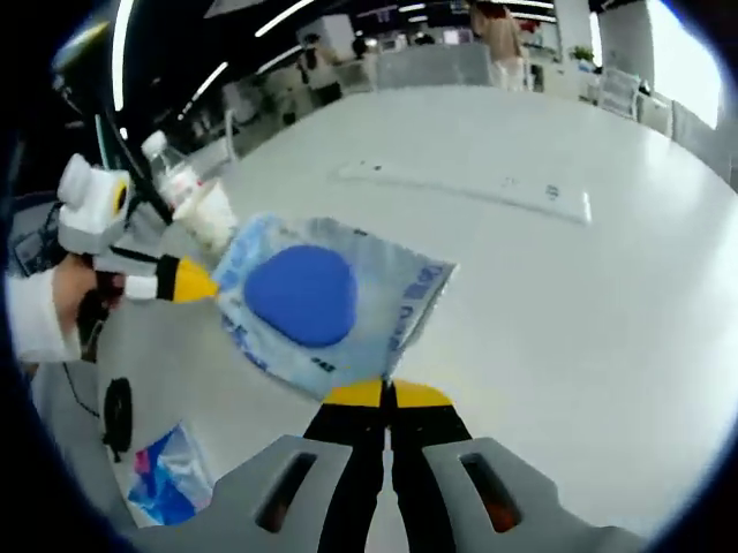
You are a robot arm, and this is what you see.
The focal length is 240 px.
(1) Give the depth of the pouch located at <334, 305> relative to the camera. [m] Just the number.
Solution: 0.160
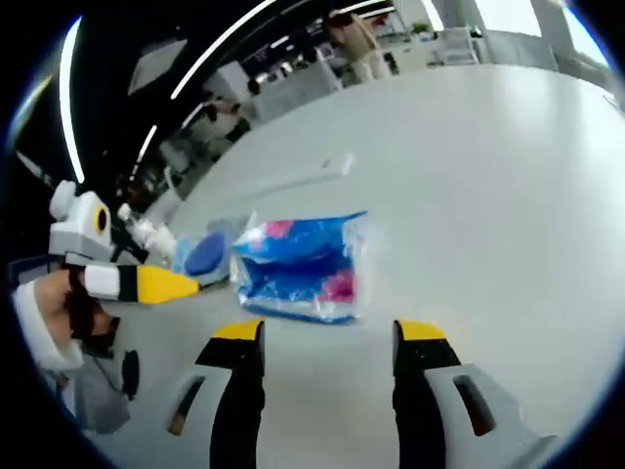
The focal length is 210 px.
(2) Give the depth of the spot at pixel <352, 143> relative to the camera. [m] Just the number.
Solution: 0.325
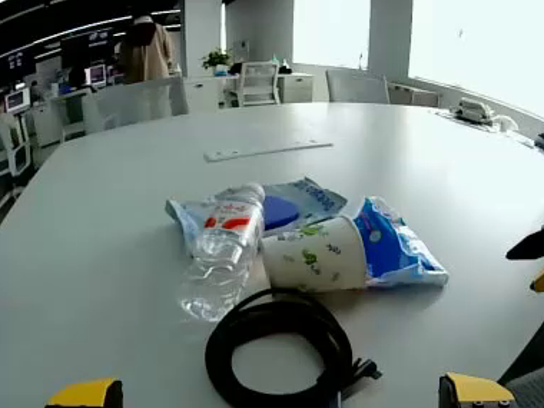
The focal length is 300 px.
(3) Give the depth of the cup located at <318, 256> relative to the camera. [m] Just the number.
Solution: 0.242
